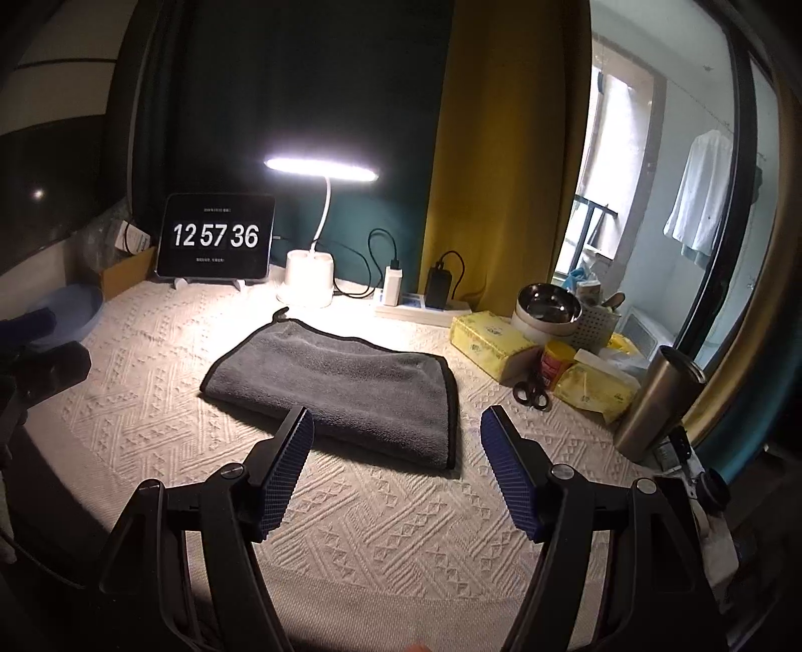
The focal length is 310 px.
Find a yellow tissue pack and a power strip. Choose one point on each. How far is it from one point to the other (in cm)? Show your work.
Yellow tissue pack: at (485, 338), depth ≈ 44.6 cm
Power strip: at (410, 309), depth ≈ 54.7 cm
Offset in the image plane ≈ 11.8 cm
Depth offset = 54.7 - 44.6 = 10.1 cm
Total distance = √(offset in the image plane² + depth offset²) = √(11.8² + 10.1²) = 15.5 cm
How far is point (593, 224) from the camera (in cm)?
196.9
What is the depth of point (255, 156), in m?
0.505
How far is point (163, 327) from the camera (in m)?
0.383
